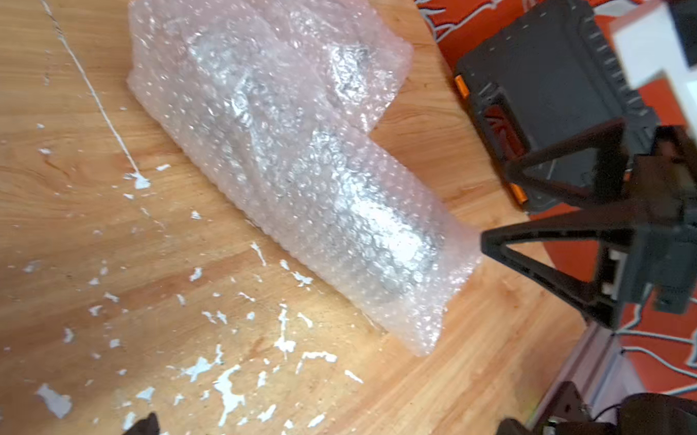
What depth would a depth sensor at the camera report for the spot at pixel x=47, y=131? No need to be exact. 23 centimeters
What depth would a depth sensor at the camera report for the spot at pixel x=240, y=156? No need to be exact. 24 centimeters
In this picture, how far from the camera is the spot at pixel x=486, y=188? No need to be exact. 54 centimeters
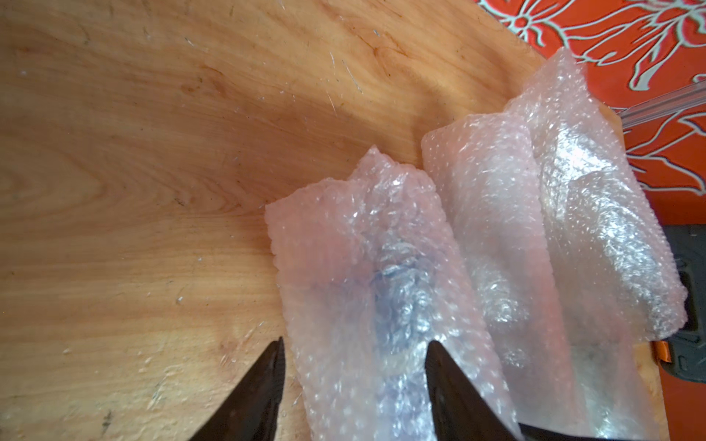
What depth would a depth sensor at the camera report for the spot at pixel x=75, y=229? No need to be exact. 14 centimeters
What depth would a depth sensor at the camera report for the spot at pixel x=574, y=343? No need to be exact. 22 centimeters
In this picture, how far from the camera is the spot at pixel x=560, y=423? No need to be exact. 18 centimeters
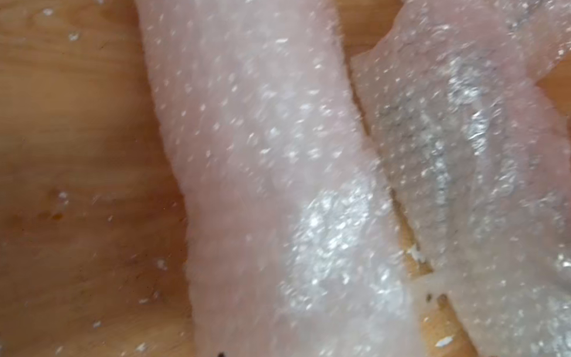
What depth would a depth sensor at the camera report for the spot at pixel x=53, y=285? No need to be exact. 21 centimeters
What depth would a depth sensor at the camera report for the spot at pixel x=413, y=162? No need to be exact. 24 centimeters
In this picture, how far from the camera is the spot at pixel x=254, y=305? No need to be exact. 17 centimeters
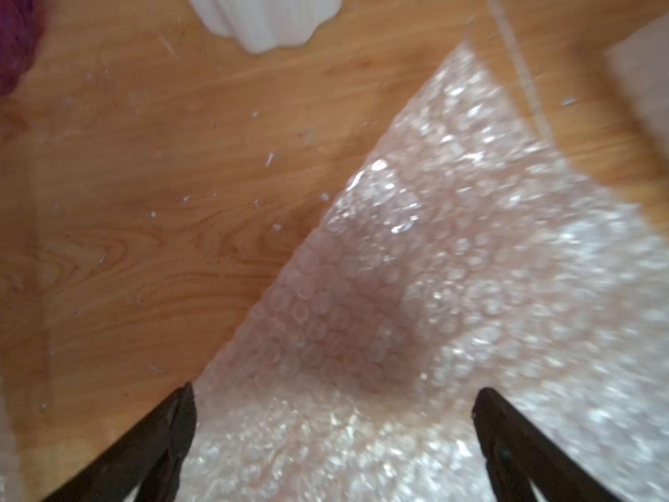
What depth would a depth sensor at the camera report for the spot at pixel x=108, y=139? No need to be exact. 14 centimeters
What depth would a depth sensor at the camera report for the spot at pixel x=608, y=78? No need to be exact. 12 centimeters
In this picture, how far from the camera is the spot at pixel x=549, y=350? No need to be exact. 12 centimeters
